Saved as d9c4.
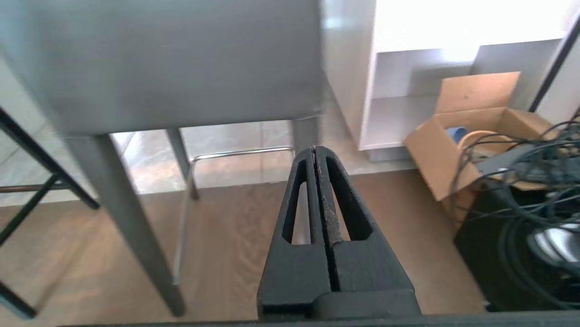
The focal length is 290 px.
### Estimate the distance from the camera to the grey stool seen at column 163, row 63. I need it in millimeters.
Its depth is about 345 mm.

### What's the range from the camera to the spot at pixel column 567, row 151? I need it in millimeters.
The depth is 621 mm.

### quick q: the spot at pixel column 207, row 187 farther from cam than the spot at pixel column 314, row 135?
Yes.

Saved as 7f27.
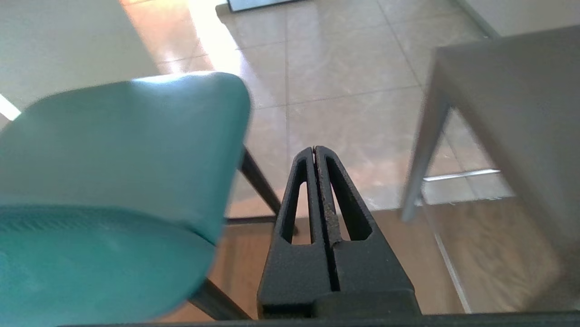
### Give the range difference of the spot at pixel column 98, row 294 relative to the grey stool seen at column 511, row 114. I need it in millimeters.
-152 mm.

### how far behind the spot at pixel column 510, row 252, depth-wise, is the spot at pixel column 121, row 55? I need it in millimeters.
Looks like 195 mm.

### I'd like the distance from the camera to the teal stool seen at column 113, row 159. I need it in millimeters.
Maybe 386 mm.

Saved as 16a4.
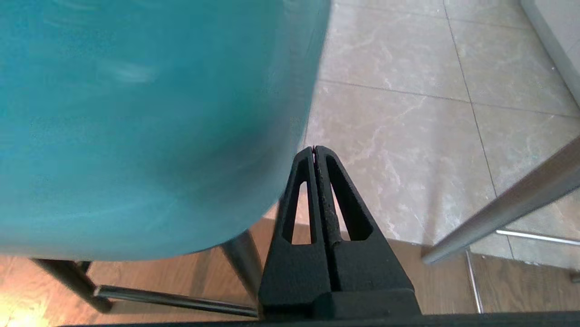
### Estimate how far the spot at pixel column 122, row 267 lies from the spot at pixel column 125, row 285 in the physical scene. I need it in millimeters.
Roughly 48 mm.

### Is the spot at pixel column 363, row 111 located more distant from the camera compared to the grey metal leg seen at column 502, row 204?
Yes.

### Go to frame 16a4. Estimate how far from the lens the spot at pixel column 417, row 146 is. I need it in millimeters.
Estimated at 996 mm.

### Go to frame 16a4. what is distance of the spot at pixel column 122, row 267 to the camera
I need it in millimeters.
It's 732 mm away.

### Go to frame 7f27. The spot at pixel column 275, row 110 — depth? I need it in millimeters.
The spot at pixel column 275, row 110 sits about 1399 mm away.

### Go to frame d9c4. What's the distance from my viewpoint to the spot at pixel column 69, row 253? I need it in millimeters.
Maybe 893 mm.

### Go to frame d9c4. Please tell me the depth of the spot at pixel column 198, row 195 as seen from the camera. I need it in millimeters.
Around 1058 mm.

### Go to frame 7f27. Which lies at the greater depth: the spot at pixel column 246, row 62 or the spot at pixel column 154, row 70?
The spot at pixel column 246, row 62 sits farther back.

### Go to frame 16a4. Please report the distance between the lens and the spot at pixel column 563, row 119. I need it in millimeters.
Roughly 1099 mm.

